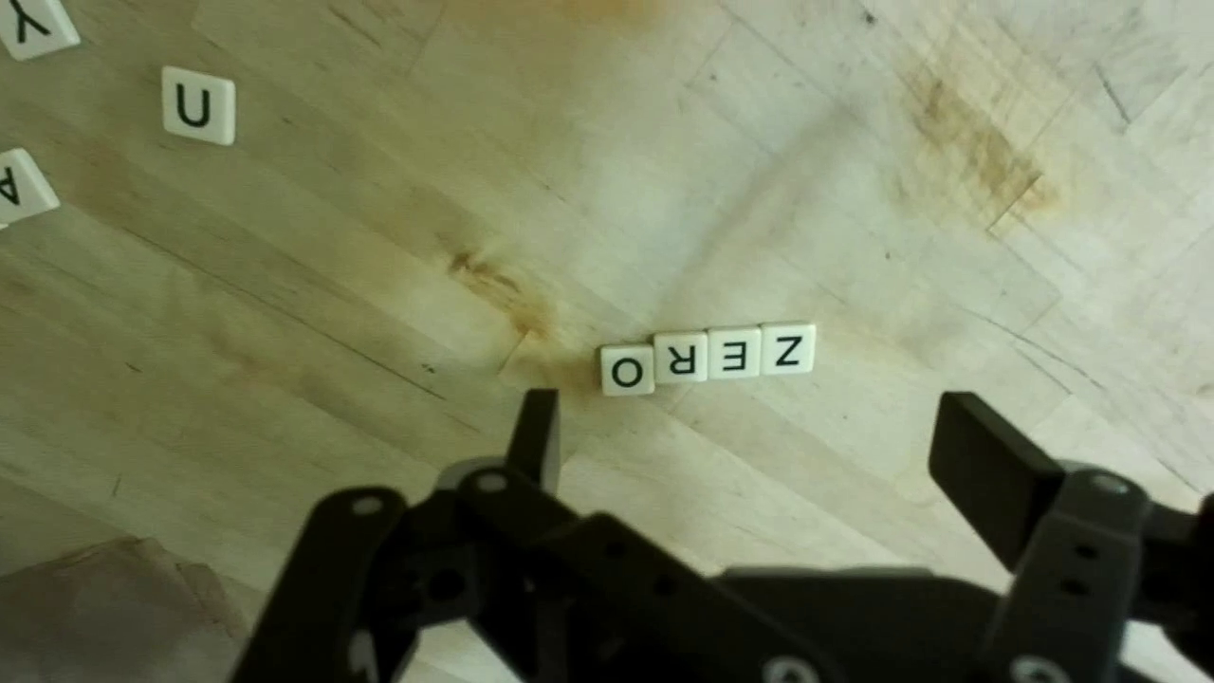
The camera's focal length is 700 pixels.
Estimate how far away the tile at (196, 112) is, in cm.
20.5
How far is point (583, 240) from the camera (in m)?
0.228
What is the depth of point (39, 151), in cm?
21.1
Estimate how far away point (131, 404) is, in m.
0.249
